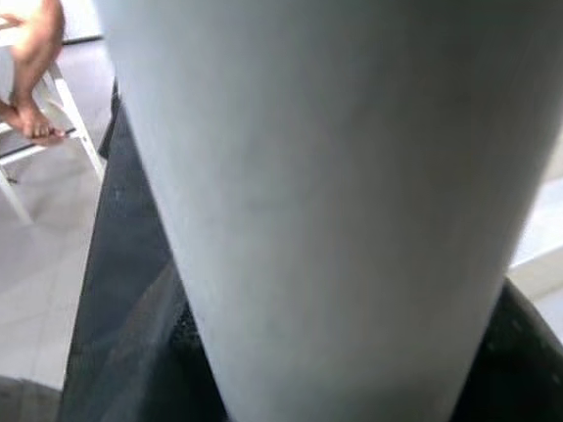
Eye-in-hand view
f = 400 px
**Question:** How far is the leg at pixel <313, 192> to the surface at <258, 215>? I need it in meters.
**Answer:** about 0.008 m

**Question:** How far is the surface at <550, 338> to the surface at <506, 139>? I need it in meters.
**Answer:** about 0.037 m

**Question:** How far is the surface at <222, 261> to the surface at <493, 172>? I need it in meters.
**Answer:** about 0.040 m

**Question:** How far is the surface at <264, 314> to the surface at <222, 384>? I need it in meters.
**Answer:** about 0.014 m

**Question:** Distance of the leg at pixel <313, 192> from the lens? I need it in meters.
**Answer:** about 0.051 m

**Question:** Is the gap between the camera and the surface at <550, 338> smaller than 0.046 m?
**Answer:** no

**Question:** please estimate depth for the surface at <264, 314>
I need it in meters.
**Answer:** about 0.063 m

